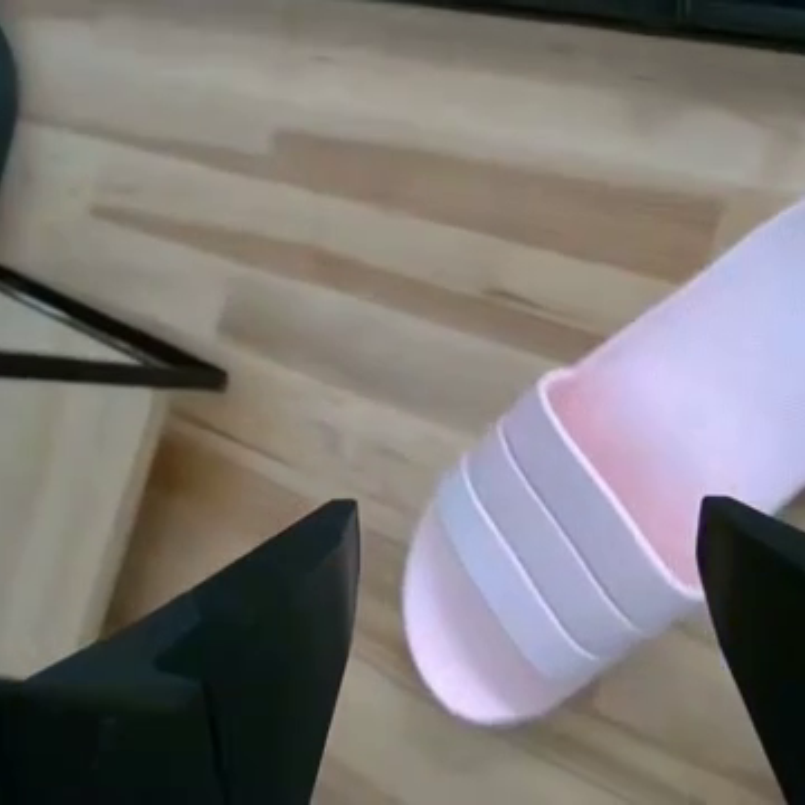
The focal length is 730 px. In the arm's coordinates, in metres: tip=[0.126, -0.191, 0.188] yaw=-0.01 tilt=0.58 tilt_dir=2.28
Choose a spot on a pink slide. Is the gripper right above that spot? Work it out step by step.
Pink slide: at (678, 459)
Spot straight below the gripper: (688, 484)
Gap right in the picture ≈ -0.003 m
Gap up in the picture ≈ 0.009 m
Picture right, in the arm's axes = (cos(yaw), sin(yaw)) = (cos(-0.01), sin(-0.01)) = (1.000, -0.010)
Picture up, in the arm's axes = (-sin(yaw), cos(yaw)) = (0.010, 1.000)
Move = gap right × picture right + gap up × picture up = -0.003 × (1.000, -0.010) + 0.009 × (0.010, 1.000) = (-0.003, 0.009) m
Goal = tip + move = (0.126, -0.191) + (-0.003, 0.009) = (0.123, -0.182) m
Distance to move = √((-0.003)² + 0.009²) = 0.009 m
Lined up (within 0.02 m)? 0.009 < 0.02, so yes
